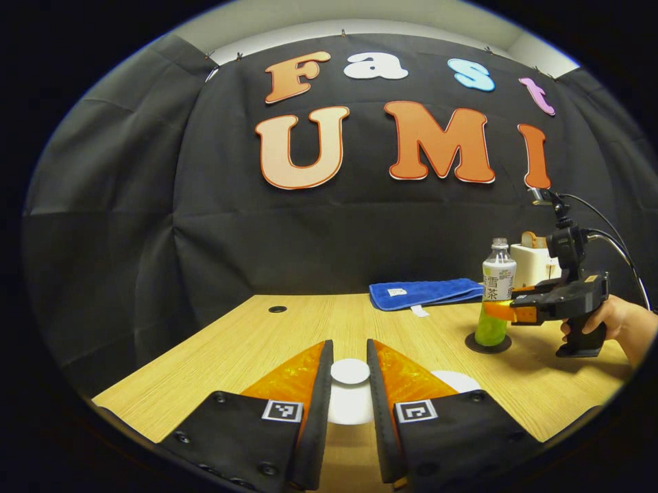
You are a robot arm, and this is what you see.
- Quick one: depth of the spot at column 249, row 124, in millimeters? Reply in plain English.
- In camera coordinates, the spot at column 249, row 124 has a depth of 682 millimeters.
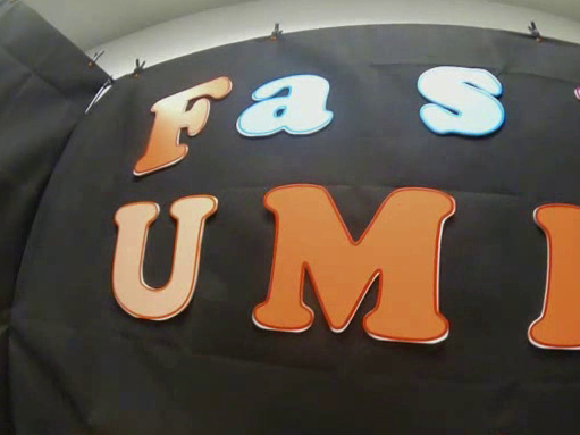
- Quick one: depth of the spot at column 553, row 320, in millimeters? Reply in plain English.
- In camera coordinates, the spot at column 553, row 320 has a depth of 484 millimeters.
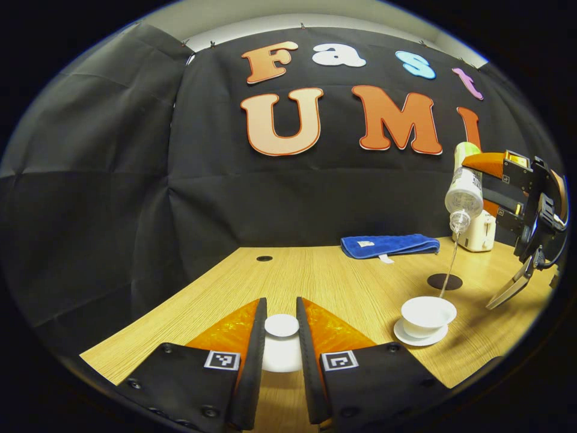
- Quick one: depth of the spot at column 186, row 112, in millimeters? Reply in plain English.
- In camera coordinates, the spot at column 186, row 112 has a depth of 627 millimeters.
